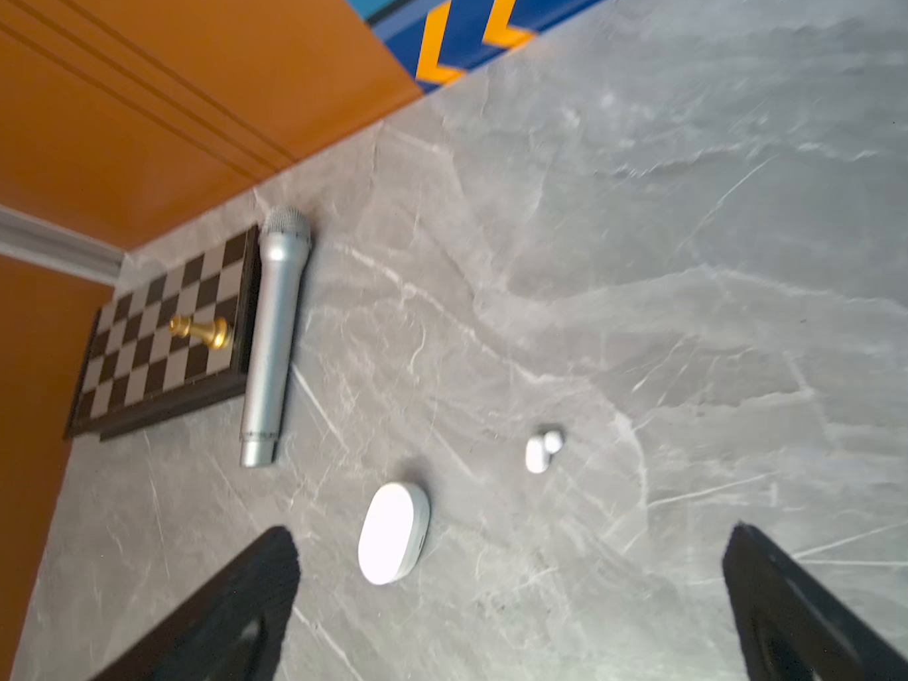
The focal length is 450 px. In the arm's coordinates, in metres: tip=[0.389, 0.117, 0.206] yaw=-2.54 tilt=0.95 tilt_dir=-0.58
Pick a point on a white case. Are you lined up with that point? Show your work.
White case: at (392, 534)
Where the gripper would land if it went straight down: (666, 506)
Offset right in the image ≈ -0.177 m
Offset up in the image ≈ -0.017 m
Image right, in the arm's axes = (cos(yaw), sin(yaw)) = (cos(-2.54), sin(-2.54)) = (-0.824, -0.566)
Image up, in the arm's axes = (-sin(yaw), cos(yaw)) = (0.566, -0.824)
Move = offset right × image right + offset up × image up = -0.177 × (-0.824, -0.566) + (-0.017) × (0.566, -0.824) = (0.136, 0.114) m
Target = tip + move = (0.389, 0.117) + (0.136, 0.114) = (0.525, 0.231) m
Distance to move = √(0.136² + 0.114²) = 0.177 m
Lined up (within 0.02 m)? 0.177 ≥ 0.02, so no
